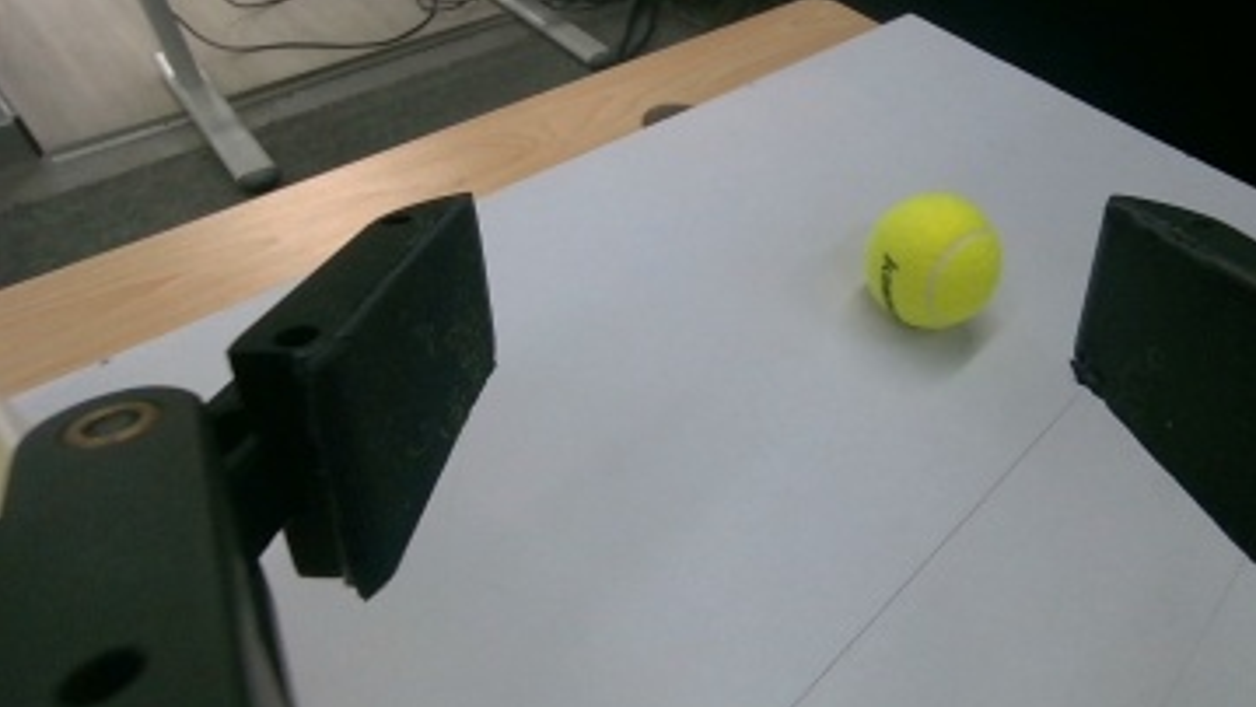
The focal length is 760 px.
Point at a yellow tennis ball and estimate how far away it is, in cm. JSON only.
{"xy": [935, 243], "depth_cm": 35.2}
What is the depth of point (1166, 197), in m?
0.50
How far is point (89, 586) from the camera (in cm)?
4.9
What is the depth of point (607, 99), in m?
0.55
